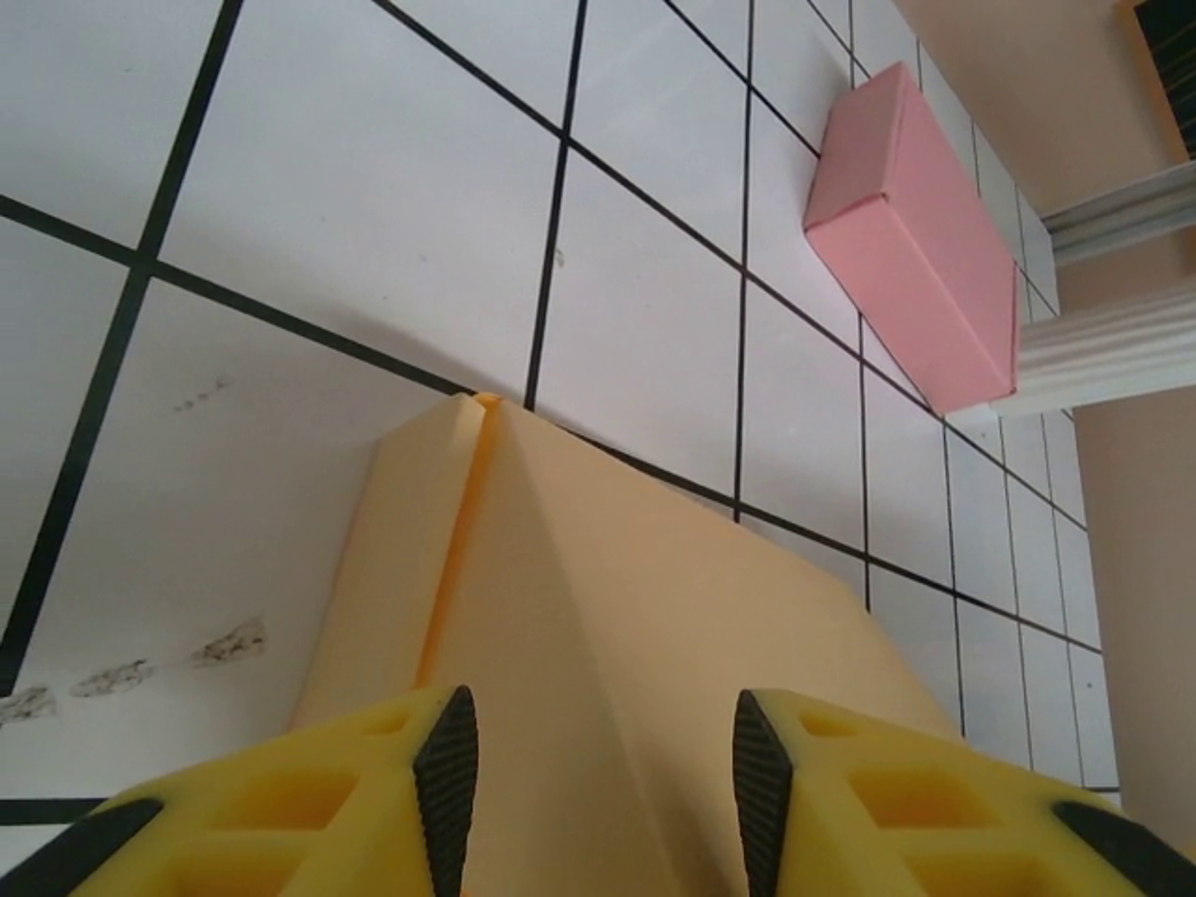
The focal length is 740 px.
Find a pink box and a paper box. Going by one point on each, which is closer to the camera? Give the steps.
Pink box: at (899, 225), depth ≈ 33.0 cm
Paper box: at (520, 569), depth ≈ 12.4 cm
Depths: 12.4 < 33.0
Answer: paper box
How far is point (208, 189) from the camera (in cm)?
15.9
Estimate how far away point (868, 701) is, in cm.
19.4
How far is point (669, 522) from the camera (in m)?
0.170
